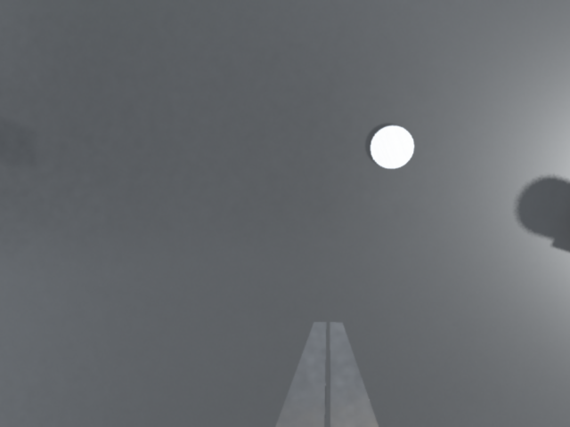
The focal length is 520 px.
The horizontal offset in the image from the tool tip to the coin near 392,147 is 3 centimeters right.
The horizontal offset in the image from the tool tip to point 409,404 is 4 centimeters right.
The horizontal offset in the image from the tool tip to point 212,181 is 5 centimeters left.
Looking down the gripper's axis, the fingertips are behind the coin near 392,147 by 9 centimeters.
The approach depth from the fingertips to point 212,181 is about 9 centimeters.
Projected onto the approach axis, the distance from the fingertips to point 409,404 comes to 9 centimeters.
